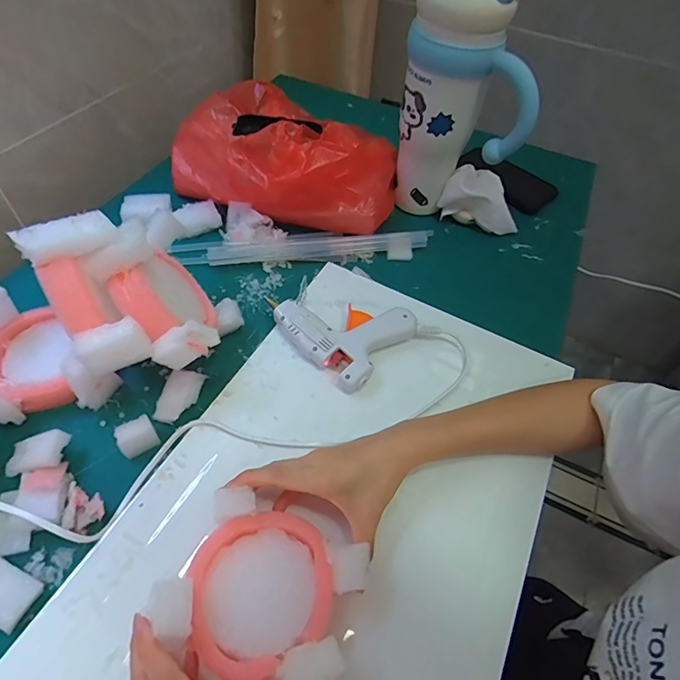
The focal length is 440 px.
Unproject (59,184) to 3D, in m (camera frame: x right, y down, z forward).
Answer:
(-0.407, -0.225, 0.633)

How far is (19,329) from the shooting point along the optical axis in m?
0.414

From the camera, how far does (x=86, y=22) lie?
58.8 cm

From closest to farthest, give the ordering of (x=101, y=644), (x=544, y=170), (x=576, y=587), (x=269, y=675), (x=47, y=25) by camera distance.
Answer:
(x=269, y=675) → (x=101, y=644) → (x=47, y=25) → (x=544, y=170) → (x=576, y=587)

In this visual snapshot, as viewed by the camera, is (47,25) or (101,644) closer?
(101,644)

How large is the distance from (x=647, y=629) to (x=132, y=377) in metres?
0.445

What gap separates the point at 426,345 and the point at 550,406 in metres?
0.136

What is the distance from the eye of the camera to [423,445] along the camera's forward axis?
343 mm

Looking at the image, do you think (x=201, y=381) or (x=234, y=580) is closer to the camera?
(x=234, y=580)

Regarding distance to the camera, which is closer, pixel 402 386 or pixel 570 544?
pixel 402 386

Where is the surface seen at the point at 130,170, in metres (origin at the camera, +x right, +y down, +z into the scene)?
(-0.350, -0.283, 0.729)

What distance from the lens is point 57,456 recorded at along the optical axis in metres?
0.354

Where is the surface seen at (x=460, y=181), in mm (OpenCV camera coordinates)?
(153, -202, 554)

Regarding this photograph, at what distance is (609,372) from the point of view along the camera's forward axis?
4.551ft

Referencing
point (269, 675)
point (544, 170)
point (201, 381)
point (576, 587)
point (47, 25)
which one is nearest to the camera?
point (269, 675)

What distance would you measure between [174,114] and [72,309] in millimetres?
584

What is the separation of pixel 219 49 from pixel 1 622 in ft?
2.940

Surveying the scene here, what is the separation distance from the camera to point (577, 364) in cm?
138.7

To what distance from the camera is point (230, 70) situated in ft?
2.783

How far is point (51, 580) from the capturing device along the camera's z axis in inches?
12.55

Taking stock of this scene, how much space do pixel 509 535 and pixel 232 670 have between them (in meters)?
0.222

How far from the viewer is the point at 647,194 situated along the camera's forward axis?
1.044m

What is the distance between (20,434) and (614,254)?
125.5 centimetres
